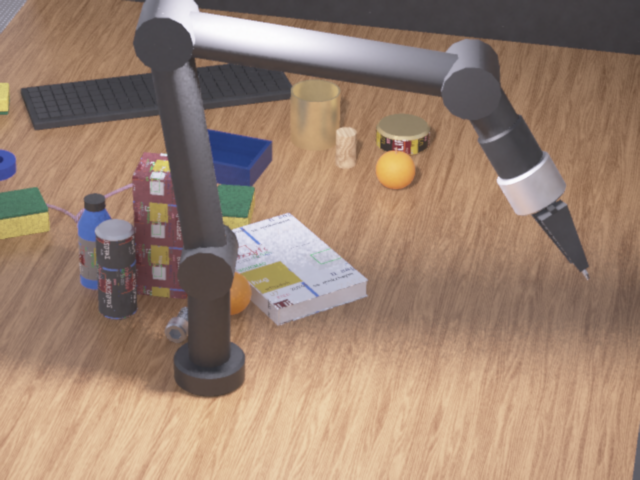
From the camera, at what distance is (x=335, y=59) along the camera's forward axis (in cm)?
244.9

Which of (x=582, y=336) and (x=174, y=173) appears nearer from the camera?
(x=174, y=173)

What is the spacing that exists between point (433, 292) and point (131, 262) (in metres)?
0.431

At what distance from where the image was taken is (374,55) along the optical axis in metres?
2.456

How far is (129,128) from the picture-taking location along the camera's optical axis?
328.7 centimetres

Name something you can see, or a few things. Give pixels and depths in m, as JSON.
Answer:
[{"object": "mug", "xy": [314, 114], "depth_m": 3.202}, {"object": "bolt", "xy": [178, 327], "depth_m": 2.754}]

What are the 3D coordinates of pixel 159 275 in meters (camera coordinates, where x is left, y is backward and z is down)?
(0.222, -2.849, 0.049)

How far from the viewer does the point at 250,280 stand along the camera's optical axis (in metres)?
2.858

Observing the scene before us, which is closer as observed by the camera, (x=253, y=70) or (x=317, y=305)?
(x=317, y=305)

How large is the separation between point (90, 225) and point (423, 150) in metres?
0.635

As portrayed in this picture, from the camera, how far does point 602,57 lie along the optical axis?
11.605 ft

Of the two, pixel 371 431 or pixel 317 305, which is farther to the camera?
pixel 317 305

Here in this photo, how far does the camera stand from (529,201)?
251.9 centimetres

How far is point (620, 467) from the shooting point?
2.554m

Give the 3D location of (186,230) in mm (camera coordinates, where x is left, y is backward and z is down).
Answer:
(166, -2562, -12)

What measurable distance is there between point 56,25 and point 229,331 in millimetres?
1123

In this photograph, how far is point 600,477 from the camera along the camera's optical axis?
2.536 metres

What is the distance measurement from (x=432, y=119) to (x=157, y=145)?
0.450 meters
